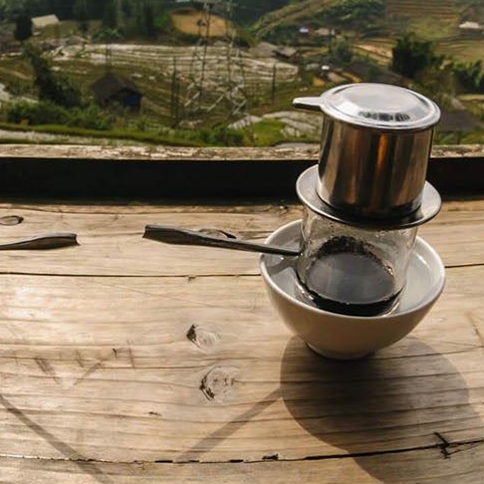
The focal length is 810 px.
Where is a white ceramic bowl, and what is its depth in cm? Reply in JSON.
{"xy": [340, 324], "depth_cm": 47.2}
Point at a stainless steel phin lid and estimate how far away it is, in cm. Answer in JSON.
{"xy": [377, 106], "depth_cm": 44.2}
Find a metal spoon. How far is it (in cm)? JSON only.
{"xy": [212, 240], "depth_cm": 44.5}
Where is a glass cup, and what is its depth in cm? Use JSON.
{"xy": [353, 264], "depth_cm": 51.5}
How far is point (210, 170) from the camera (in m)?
0.736
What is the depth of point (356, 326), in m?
0.472
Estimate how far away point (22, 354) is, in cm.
54.0
